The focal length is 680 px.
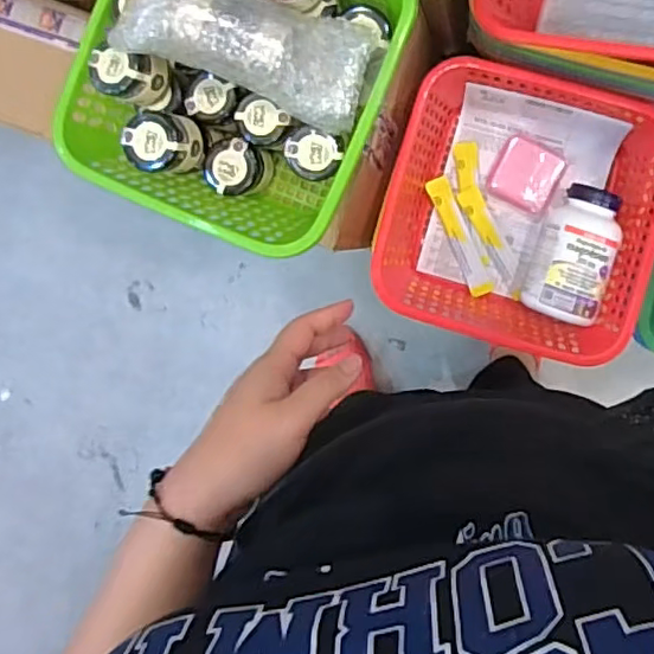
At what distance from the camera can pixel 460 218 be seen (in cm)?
60.7

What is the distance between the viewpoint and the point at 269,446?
0.400 metres

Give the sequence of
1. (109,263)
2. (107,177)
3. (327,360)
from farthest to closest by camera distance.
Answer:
(109,263) > (327,360) > (107,177)

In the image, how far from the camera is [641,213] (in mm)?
535

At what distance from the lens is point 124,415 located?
148.7 centimetres

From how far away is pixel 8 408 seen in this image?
155.3cm

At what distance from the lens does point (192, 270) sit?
144.4 centimetres

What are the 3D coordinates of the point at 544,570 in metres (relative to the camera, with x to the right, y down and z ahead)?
(0.078, 0.083, 0.248)

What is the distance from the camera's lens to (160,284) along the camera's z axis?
4.835 feet

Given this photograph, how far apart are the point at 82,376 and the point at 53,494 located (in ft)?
0.779

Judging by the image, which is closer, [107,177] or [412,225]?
[107,177]

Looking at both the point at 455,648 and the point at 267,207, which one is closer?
the point at 455,648

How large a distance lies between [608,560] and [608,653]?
4.8cm

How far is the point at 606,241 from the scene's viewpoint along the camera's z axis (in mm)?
539

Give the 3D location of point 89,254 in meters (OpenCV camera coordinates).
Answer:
(-0.499, -0.175, 1.531)

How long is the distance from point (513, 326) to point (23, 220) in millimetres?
1314

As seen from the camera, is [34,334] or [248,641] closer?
[248,641]

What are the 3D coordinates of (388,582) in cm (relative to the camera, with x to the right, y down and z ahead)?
(2.5, 9.0, 26.8)

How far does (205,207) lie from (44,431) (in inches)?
46.55

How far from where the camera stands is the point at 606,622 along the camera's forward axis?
217 millimetres

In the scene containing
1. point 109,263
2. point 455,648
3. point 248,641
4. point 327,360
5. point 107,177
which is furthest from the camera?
point 109,263

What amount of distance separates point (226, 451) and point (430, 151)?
33.8cm

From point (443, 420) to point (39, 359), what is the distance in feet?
4.195
